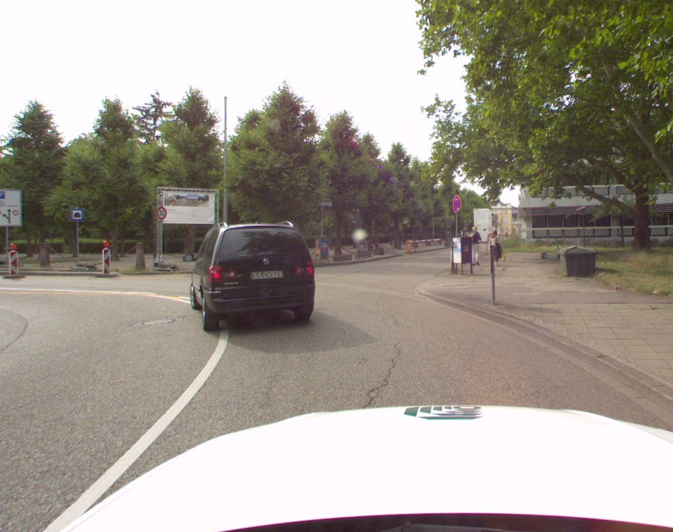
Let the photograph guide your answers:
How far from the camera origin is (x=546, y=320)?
21.9 ft

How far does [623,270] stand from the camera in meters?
12.7

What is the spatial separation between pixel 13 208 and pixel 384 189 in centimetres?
2308

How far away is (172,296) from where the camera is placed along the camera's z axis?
14.0m

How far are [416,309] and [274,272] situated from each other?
9.57 feet

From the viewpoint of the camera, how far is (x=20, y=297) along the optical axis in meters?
16.3

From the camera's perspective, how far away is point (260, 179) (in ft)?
81.5

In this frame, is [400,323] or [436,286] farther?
[436,286]

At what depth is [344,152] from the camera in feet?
109

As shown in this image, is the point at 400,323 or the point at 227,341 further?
the point at 400,323

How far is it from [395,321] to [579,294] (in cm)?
410

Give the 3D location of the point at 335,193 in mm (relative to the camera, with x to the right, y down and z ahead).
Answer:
(115, -5002, 33458)

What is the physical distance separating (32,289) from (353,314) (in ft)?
47.3

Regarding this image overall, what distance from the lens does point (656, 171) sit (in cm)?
1595

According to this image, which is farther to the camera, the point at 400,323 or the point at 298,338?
the point at 400,323

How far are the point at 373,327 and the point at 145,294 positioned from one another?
9284 millimetres

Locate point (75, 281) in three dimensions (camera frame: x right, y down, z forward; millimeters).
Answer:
(-9907, 496, 21311)

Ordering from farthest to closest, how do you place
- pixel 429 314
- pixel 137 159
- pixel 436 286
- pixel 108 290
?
1. pixel 137 159
2. pixel 108 290
3. pixel 436 286
4. pixel 429 314

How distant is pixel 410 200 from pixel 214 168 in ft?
71.3

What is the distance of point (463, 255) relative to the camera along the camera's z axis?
51.1 feet

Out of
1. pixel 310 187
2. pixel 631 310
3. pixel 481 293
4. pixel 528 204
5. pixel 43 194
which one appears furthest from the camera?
pixel 528 204

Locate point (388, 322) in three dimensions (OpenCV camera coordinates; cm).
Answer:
(92, 92, 794)

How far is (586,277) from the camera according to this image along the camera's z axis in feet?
40.7
